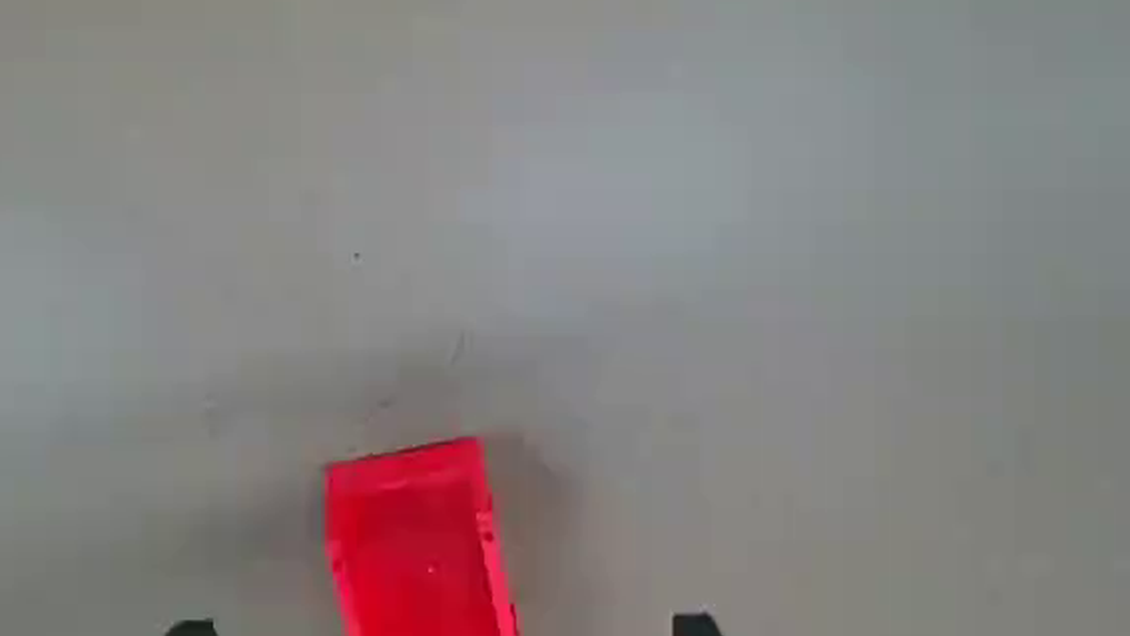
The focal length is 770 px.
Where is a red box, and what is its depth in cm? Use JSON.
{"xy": [409, 523], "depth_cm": 58.1}
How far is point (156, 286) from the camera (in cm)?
56.2
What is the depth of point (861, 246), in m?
0.55
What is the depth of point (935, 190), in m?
0.55
